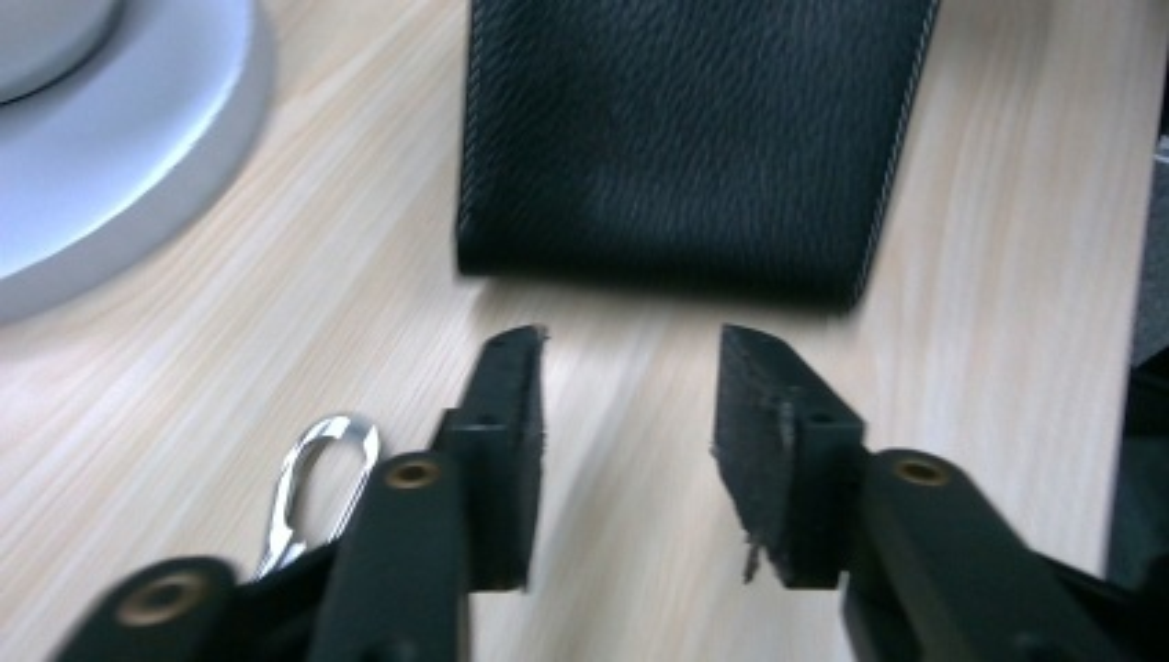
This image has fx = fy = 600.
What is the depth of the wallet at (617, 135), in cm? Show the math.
True size ≈ 10.3 cm
Opposite edges: (465, 125), (897, 156)
Size in the image = √((897 − 465)² + (156 − 125)²) = 433 px
Distance from the camera = focal length × true size ÷ size in the image = 600 × 10.3 ÷ 433 = 14.3 cm
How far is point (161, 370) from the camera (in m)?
0.151
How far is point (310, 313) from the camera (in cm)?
15.7
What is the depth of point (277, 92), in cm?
18.8
